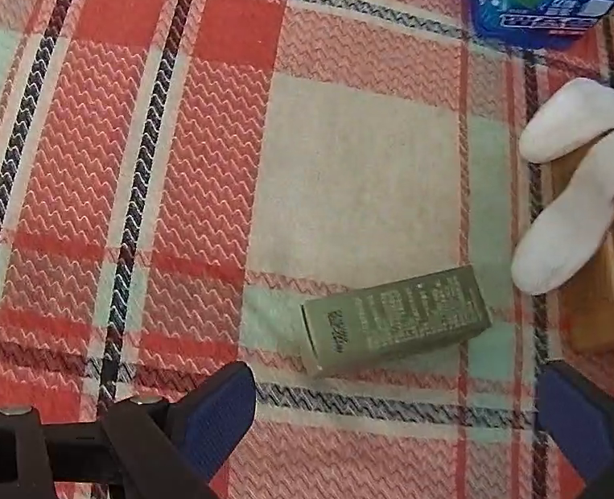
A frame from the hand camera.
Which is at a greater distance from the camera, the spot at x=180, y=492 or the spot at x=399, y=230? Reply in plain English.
Ranking the spot at x=180, y=492 and the spot at x=399, y=230 by depth, the farther comes out as the spot at x=399, y=230.
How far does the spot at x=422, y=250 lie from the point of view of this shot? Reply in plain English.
The spot at x=422, y=250 appears at a camera distance of 21.5 cm.
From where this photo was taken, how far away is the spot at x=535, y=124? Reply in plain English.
The spot at x=535, y=124 lies at roughly 22.1 cm from the camera.
